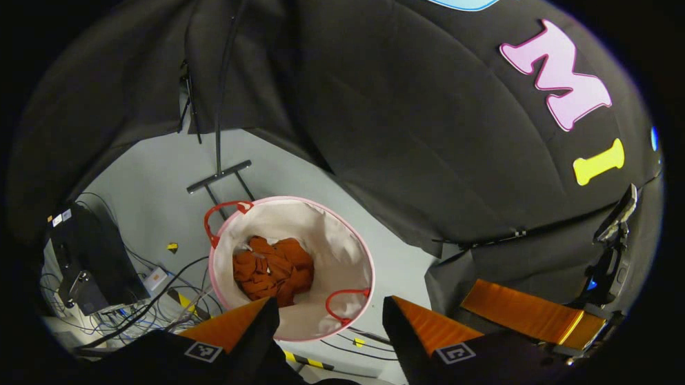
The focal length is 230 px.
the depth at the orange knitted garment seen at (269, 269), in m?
0.761 m.
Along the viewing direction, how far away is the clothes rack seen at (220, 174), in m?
0.888 m.
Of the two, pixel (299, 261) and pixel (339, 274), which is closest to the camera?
Pixel (339, 274).
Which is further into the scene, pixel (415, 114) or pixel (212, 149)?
Pixel (212, 149).
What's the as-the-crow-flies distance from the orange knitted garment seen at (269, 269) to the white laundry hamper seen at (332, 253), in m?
0.295 m.
